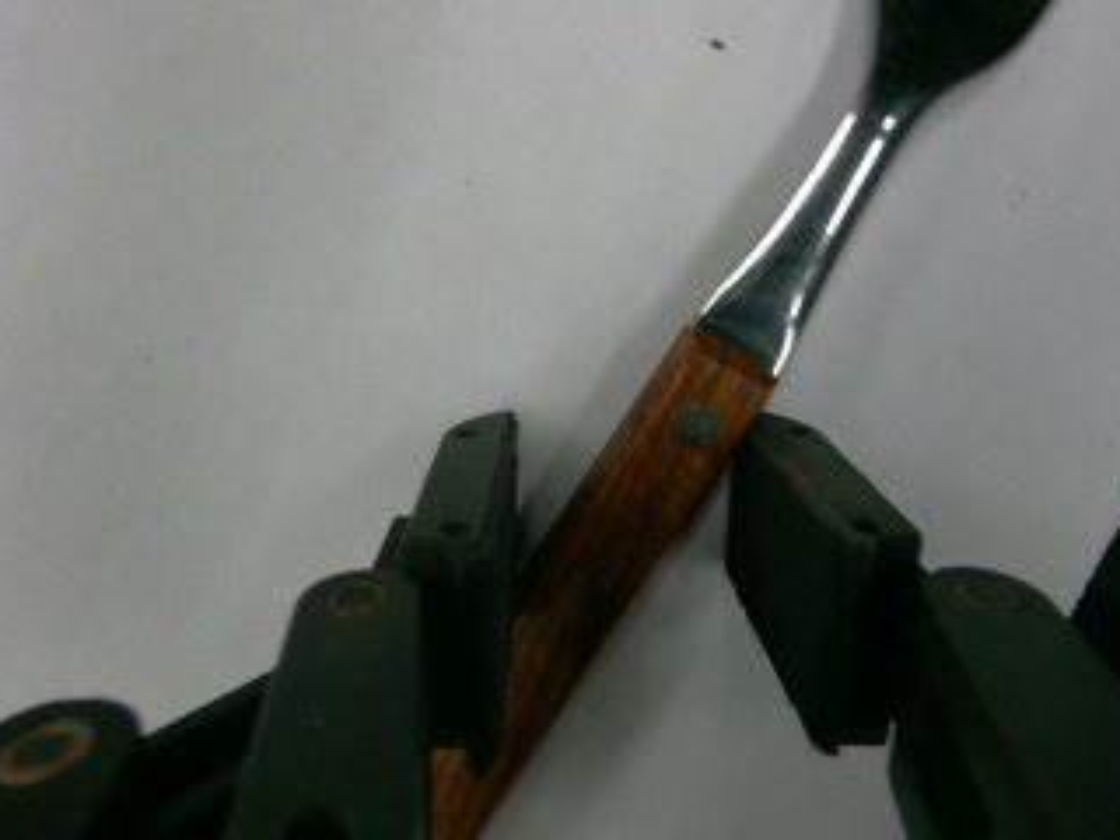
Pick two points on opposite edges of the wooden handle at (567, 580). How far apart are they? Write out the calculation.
Actual size ≈ 1.2 cm
Endpoints: (534, 558), (618, 614)
Size in the image = √((618 − 534)² + (614 − 558)²) = 101 px
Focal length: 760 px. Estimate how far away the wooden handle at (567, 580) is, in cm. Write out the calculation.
Depth = focal length × actual size ÷ size in the image = 760 × 1.2 ÷ 101 = 9.0 cm
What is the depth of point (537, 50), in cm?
10.1
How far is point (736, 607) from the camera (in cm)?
11.2
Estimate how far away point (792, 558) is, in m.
0.08
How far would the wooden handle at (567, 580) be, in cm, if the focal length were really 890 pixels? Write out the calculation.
Depth = focal length × actual size ÷ size in the image = 890 × 1.2 ÷ 101 = 10.6 cm
